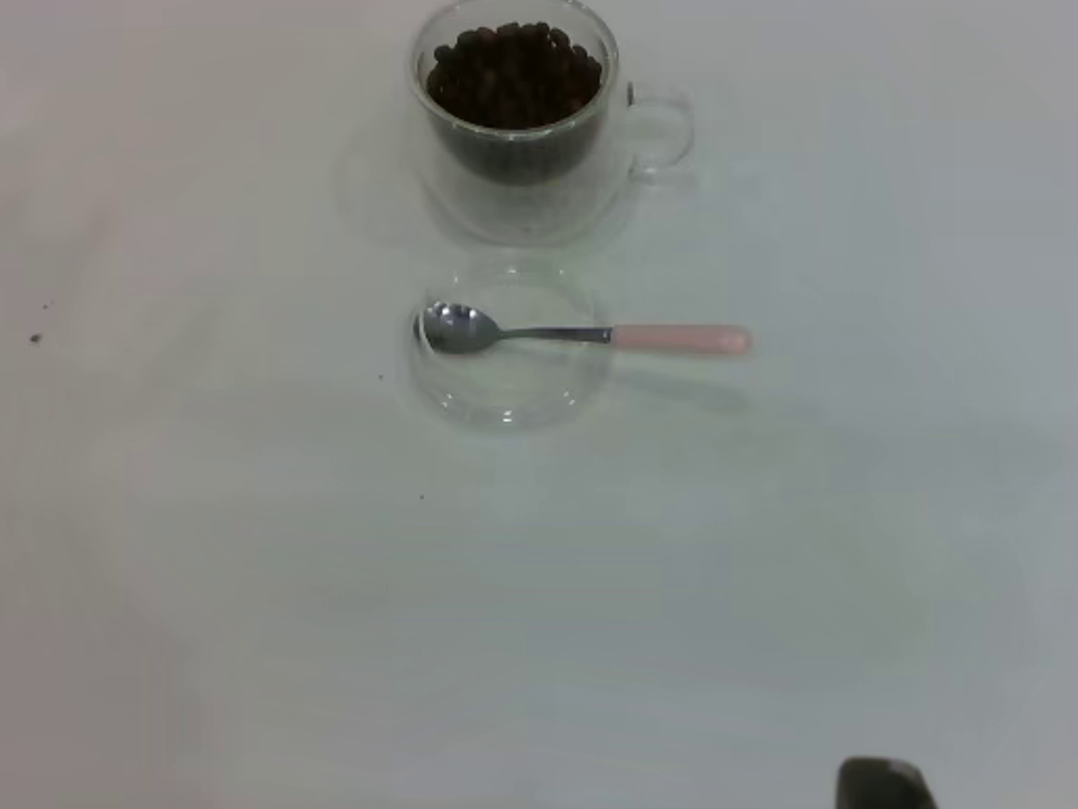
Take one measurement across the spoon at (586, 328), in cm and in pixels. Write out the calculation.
Physical span ≈ 13.9 cm
Opposite edges: (416, 328), (741, 328)
Span in the image = 741 − 416 = 325 px
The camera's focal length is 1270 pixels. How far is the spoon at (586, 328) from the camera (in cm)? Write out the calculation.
Depth = focal length × physical span ÷ span in the image = 1270 × 13.9 ÷ 325 = 54.3 cm
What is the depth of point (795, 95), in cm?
61.8
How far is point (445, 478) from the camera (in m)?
0.514
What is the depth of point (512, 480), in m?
0.515
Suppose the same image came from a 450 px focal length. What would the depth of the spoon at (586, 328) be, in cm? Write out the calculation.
Depth = focal length × physical span ÷ span in the image = 450 × 13.9 ÷ 325 = 19.2 cm
